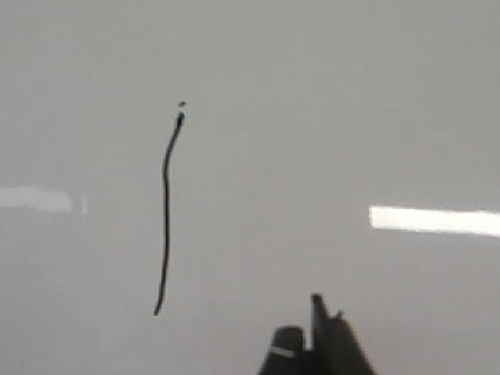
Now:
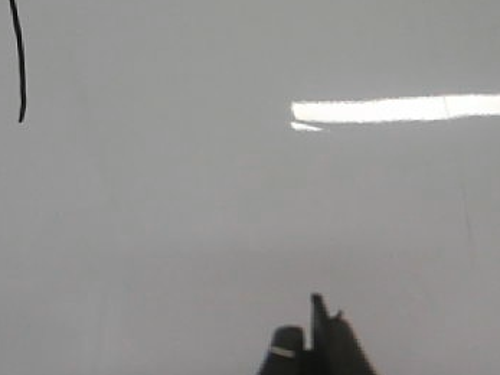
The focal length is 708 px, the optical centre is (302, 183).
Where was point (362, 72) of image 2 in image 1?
[465, 318]
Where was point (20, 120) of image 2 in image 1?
[156, 313]
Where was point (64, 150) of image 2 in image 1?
[188, 346]
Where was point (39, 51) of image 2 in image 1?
[182, 255]
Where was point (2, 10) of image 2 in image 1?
[156, 216]
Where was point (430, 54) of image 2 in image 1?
out of view
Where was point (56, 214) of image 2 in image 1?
out of view
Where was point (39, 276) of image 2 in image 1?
out of view
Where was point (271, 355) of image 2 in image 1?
on the gripper
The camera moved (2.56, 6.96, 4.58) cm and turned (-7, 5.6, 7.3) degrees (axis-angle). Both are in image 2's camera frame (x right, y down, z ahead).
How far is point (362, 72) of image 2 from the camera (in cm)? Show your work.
Same point in image 1: (465, 318)
Lens distortion: small
Without the rotation = (465, 318) rotated by (7, -5.6, -7.3) degrees = (402, 212)
Parallax in y = 212 − 72 = 140 px
Pixels from centre = 212 − 183 = 29 px
Depth = (focal length × move down − pixels from centre × move ahead) ÷ parallax = (708 × 6.96 − 29 × 4.58) ÷ 140 = (4927.68 − 132.82) ÷ 140 = 4794.86 ÷ 140 = 34.2 cm
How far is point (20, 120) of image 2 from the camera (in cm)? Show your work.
Same point in image 1: (156, 313)
Lens distortion: small
Without the rotation = (156, 313) rotated by (7, -5.6, -7.3) degrees = (98, 249)
Parallax in y = 249 − 120 = 129 px
Pixels from centre = 249 − 183 = 66 px
Depth = (focal length × move down − pixels from centre × move ahead) ÷ parallax = (708 × 6.96 − 66 × 4.58) ÷ 129 = (4927.68 − 302.28) ÷ 129 = 4625.4 ÷ 129 = 35.9 cm
